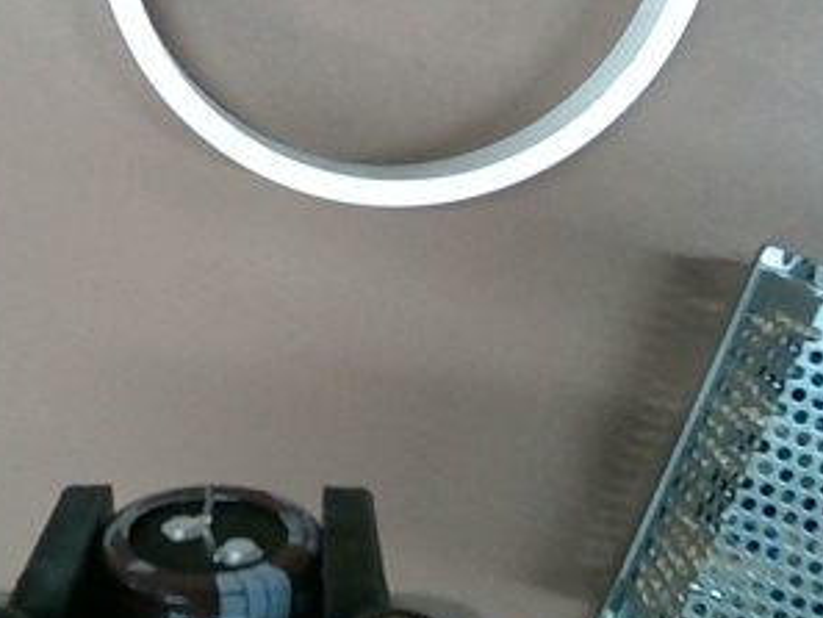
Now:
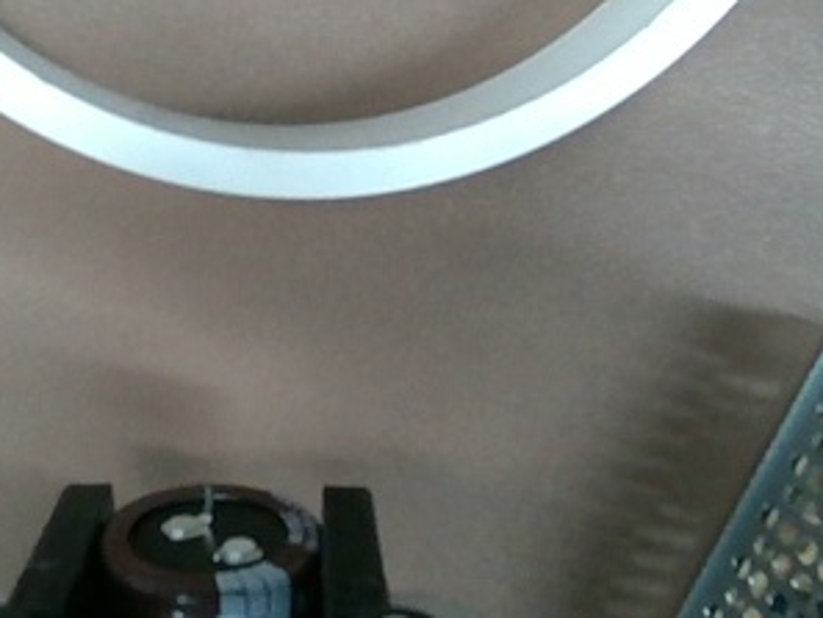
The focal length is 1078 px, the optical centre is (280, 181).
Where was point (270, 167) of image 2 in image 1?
[397, 189]
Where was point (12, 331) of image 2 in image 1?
[257, 291]
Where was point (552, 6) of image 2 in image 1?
[556, 84]
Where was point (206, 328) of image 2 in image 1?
[367, 284]
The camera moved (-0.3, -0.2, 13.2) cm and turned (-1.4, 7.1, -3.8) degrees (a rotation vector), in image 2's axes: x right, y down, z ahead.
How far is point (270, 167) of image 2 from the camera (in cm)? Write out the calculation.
In image 1: (397, 189)
Lens distortion: small
With the camera's turn undone = (397, 189) rotated by (1.4, -7.1, 3.8) degrees = (263, 166)
Disparity in x = 263 - 270 = -7 px, too small to triangulate
Depth ≈ 15.2 cm
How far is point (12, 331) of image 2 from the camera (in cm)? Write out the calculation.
In image 1: (257, 291)
Lens distortion: small
With the camera's turn undone = (257, 291) rotated by (1.4, -7.1, 3.8) degrees = (116, 259)
Disparity in x = 116 - 12 = 104 px
Pixels from centre = 116 - 280 = -164 px
Depth = (focal length · move right - pixels from centre · move ahead) / disparity = (1078 · (-0.3) - (-164) · 13.2) / 104 = (-323.4 - (-2164.8)) / 104 = 1841.4 / 104 = 17.7 cm
